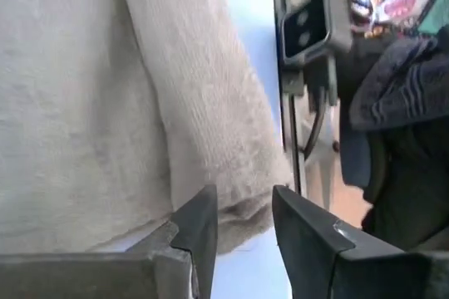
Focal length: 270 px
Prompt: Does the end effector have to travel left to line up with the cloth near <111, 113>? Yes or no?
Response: Yes

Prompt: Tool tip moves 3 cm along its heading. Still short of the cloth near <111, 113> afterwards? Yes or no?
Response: Yes

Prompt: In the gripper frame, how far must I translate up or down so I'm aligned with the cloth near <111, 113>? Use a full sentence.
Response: In gripper coordinates, the vertical delta from the gripper's pointing axis to the cloth near <111, 113> is 2.4 cm up.

